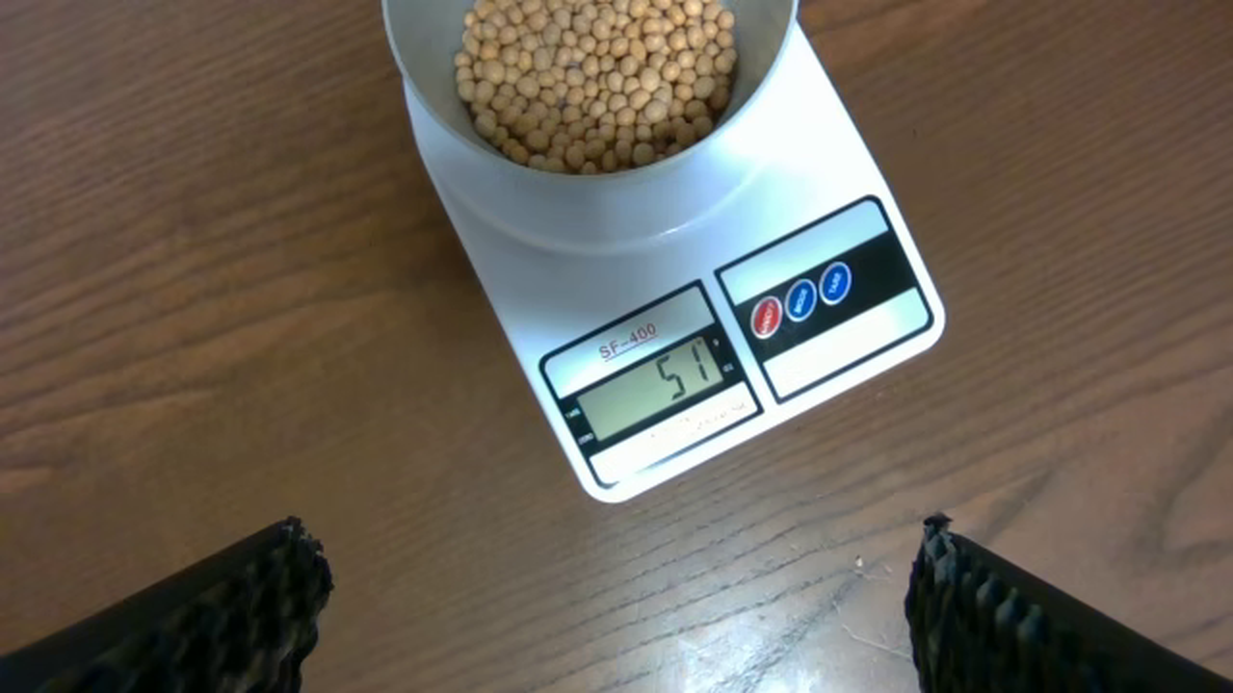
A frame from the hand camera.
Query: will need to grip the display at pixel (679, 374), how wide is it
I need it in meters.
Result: roughly 0.018 m
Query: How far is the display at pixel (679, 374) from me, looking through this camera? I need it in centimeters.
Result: Estimated at 23.2 cm.
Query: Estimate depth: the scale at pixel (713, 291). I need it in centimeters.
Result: That's 23.1 cm.
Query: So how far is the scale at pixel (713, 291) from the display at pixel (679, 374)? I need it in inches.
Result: Around 1.3 in, point to point.
